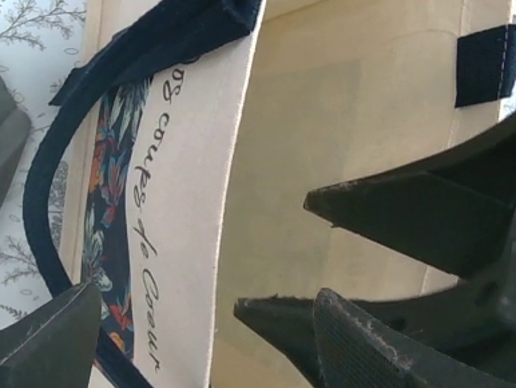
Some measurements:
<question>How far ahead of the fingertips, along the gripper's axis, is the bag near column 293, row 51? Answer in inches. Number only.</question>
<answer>11.2</answer>
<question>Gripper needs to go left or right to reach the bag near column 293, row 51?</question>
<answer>right</answer>
